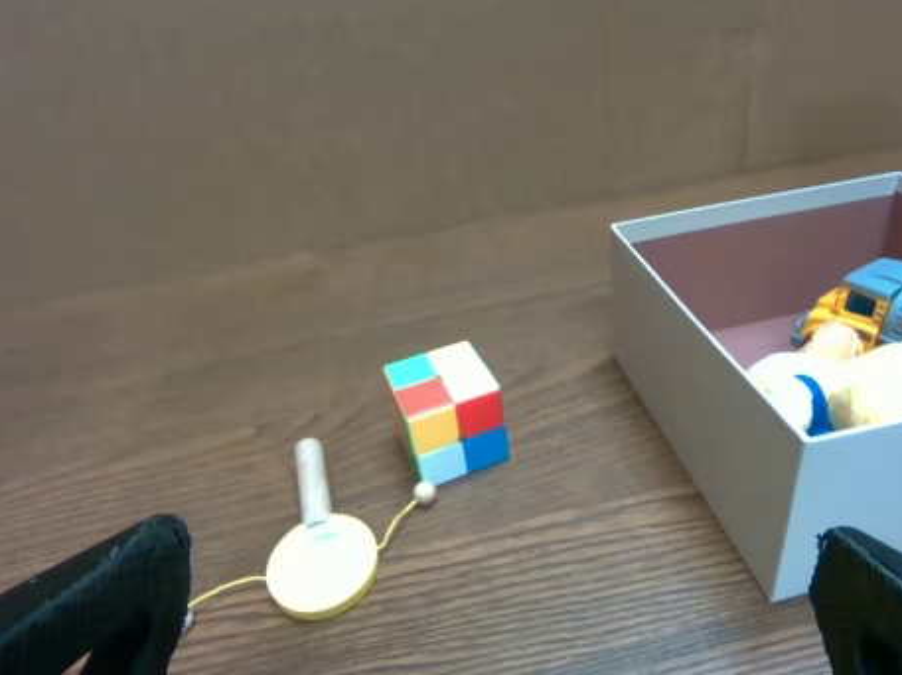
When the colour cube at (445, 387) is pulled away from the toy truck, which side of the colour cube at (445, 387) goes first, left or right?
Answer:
left
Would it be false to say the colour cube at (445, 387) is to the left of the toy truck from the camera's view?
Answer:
no
